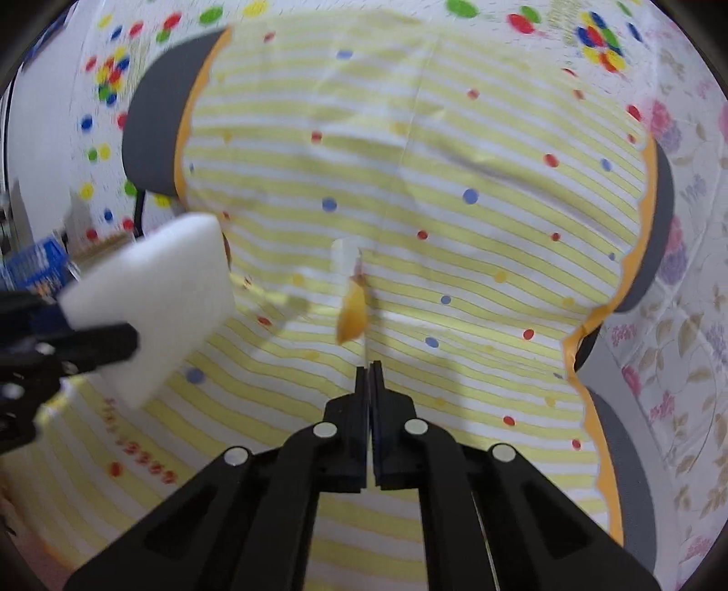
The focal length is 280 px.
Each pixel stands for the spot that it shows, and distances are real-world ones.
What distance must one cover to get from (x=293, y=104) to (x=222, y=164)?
10.8cm

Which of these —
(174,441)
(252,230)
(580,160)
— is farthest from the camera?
(252,230)

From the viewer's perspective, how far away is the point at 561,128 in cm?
18.6

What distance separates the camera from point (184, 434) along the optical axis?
0.442 ft

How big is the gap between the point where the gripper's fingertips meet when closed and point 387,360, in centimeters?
12.0

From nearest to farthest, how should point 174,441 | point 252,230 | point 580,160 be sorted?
point 174,441, point 580,160, point 252,230

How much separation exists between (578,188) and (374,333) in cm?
26.1

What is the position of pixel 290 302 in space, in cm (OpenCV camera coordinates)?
(-8.2, -0.5, 30.9)

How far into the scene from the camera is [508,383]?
25.0 cm

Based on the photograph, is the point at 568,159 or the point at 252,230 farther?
the point at 252,230

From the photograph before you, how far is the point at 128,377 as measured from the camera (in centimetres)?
9.6

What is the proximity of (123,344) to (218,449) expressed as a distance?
85 mm

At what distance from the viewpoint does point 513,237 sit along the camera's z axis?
24.1cm

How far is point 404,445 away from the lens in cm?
7.4

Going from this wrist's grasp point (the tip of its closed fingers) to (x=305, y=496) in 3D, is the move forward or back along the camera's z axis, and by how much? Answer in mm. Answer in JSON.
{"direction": "back", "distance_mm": 77}

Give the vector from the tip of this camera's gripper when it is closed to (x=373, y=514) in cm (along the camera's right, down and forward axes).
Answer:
(0.5, 8.5, 0.2)

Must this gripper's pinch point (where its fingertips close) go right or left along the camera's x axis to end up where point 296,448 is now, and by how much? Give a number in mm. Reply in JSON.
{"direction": "left", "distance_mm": 19}

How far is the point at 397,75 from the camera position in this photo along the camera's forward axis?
0.192 meters

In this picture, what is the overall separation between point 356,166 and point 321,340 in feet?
0.530

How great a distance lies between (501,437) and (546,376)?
0.123 metres

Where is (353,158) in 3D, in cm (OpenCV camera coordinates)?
(-0.9, -13.6, 23.1)

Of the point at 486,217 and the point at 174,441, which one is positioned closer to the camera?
the point at 174,441

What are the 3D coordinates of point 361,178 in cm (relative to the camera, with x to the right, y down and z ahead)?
(-0.2, -11.9, 24.1)

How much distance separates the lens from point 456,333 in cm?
30.3

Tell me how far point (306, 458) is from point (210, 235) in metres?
0.127

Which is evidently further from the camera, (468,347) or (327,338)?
(468,347)

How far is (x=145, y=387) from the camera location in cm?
10.9
